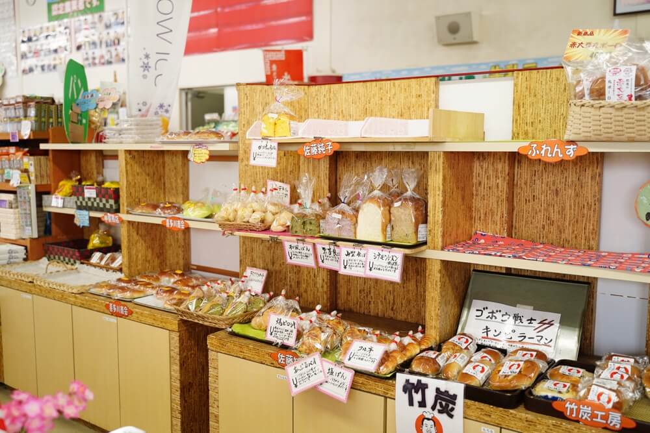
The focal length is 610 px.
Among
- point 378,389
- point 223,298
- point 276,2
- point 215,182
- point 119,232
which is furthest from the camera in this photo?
point 276,2

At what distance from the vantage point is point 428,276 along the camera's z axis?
8.03ft

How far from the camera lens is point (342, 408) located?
93.9 inches

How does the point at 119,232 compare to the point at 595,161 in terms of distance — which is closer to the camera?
the point at 595,161

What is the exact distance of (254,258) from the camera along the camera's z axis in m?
3.25

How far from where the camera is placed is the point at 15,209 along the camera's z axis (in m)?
4.34

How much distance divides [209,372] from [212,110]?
4.17m

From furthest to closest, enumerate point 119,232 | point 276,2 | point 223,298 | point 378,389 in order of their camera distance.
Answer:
point 276,2, point 119,232, point 223,298, point 378,389

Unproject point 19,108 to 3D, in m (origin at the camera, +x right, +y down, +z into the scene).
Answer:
(-2.17, -0.77, 4.30)

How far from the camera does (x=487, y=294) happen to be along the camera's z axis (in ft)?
8.38

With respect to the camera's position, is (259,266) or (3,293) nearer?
(259,266)

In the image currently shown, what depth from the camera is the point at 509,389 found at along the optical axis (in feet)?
6.72

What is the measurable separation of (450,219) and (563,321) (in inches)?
23.0

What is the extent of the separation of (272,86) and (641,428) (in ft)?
6.98

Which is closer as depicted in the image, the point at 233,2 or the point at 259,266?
the point at 259,266

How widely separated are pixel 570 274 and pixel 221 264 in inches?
85.3

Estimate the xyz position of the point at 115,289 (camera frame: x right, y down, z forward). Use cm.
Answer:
(-122, 43, 352)

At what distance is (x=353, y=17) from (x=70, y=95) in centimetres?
249

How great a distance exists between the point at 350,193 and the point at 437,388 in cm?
96

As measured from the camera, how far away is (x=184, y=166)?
3.79m

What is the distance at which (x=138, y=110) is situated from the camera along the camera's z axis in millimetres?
3633

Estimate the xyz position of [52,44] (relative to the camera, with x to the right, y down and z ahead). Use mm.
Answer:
(-3187, -2013, 7086)

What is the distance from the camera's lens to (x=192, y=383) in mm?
3191
